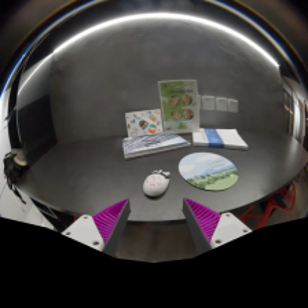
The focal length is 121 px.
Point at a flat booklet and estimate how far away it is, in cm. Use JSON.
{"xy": [154, 144], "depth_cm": 56.8}
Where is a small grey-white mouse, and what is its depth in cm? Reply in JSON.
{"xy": [156, 183], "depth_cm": 30.2}
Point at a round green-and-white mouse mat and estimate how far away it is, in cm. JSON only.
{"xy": [209, 171], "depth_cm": 37.2}
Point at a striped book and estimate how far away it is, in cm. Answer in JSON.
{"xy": [220, 138], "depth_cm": 57.2}
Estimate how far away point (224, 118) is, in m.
0.717
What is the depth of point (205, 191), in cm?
29.7
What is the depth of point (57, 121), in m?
0.735
